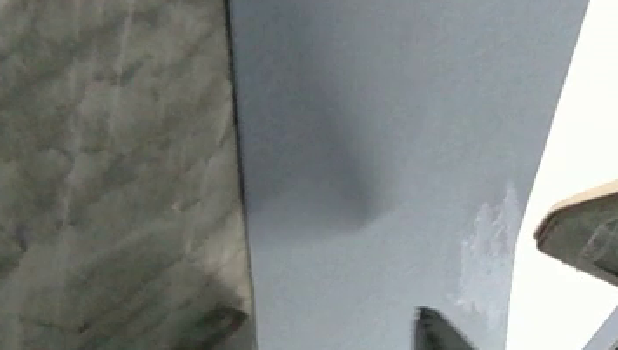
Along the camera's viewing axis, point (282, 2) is 11.4 cm out.
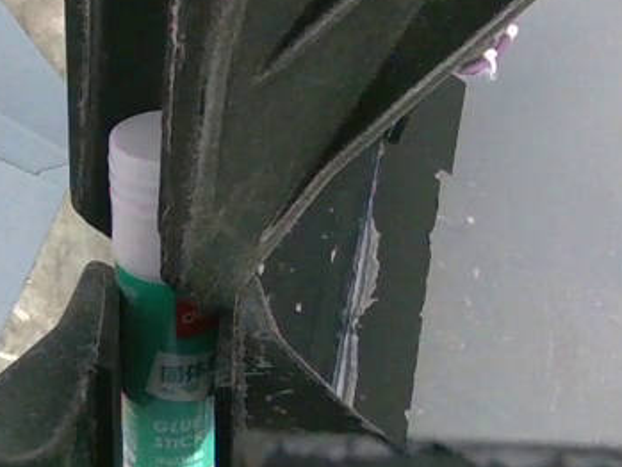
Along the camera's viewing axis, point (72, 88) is 11.8 cm out.
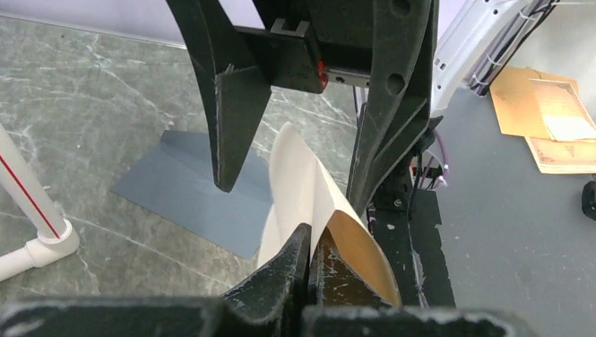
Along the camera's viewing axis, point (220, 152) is 22.2 cm out.
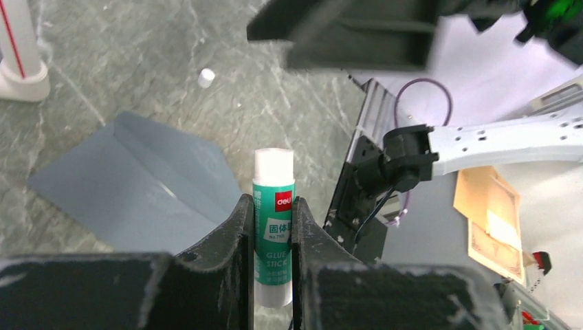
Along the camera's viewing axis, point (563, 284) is 131.4 cm out.
